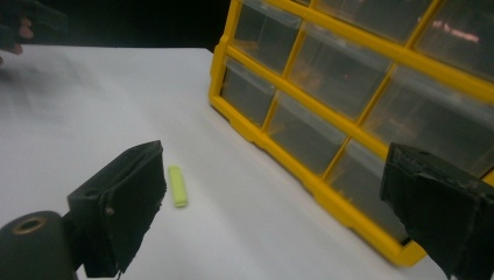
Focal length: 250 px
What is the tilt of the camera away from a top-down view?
55 deg.

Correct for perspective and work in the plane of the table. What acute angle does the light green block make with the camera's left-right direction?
69 deg.

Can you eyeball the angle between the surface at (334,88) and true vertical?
1 deg.

